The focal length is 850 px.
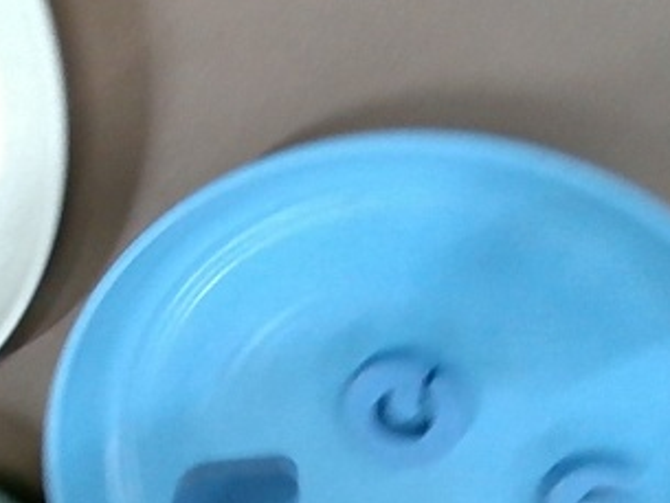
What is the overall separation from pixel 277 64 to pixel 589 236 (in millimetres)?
88

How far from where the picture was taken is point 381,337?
222mm

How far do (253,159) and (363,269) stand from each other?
0.134 feet

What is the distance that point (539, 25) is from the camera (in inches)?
7.99

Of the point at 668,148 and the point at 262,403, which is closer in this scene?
the point at 668,148

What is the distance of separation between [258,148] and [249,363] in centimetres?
5.8

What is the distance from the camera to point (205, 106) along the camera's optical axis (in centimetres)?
22.1

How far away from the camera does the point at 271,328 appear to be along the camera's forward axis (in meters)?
0.225

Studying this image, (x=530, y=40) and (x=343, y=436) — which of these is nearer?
(x=530, y=40)

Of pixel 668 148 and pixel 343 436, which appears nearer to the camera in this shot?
pixel 668 148

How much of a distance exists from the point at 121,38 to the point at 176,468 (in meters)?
0.118

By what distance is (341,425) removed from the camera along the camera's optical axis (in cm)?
23.0

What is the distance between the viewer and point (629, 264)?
0.208 metres

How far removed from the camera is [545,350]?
0.711 feet

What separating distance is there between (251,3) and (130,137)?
4.8 cm

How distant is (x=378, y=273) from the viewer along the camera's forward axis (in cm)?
21.7

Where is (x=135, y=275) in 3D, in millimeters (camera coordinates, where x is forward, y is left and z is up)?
(210, 50, -6)

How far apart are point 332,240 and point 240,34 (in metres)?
0.057

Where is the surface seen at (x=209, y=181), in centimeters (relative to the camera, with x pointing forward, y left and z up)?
(22.7, 3.4, 1.9)

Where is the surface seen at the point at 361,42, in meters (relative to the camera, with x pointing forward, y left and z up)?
(0.210, -0.006, 0.051)

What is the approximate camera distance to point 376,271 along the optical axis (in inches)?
8.56
